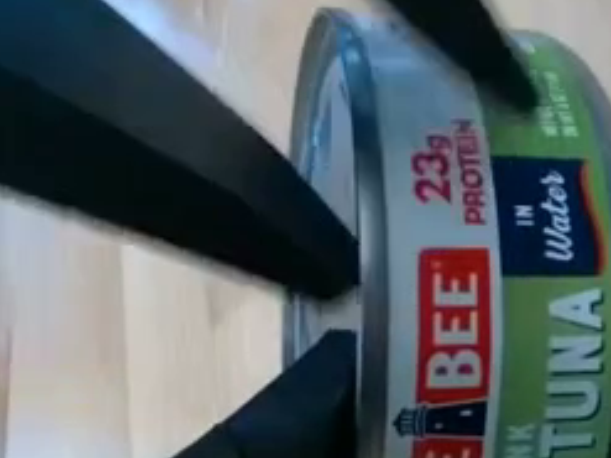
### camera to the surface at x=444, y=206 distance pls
about 3.2in

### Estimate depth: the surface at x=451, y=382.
about 3.2in

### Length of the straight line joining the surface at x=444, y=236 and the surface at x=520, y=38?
about 1.4in

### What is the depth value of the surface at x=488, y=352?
about 3.2in

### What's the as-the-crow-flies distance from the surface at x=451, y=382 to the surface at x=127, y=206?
about 1.4in

